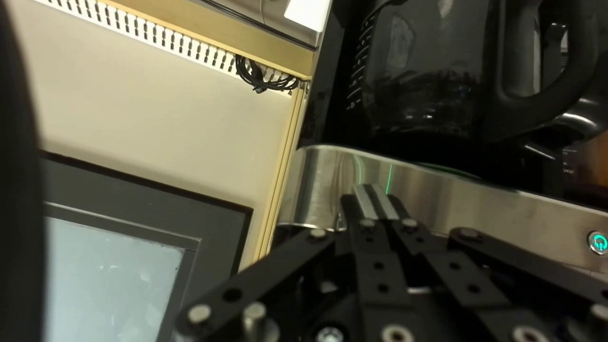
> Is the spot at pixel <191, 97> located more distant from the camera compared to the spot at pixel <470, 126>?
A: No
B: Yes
B
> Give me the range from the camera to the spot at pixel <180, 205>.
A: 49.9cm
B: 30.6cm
A
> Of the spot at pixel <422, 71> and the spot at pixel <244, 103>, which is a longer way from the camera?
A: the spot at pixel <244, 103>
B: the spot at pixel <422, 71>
A
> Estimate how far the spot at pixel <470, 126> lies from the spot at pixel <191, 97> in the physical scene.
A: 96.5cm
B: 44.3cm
B
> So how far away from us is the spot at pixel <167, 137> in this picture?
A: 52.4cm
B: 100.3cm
A
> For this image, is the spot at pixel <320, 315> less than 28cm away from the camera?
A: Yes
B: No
A
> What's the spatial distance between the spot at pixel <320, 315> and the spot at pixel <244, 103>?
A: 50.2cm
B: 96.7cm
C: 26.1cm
A
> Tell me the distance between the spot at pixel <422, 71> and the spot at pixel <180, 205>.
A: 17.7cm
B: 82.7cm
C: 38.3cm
C
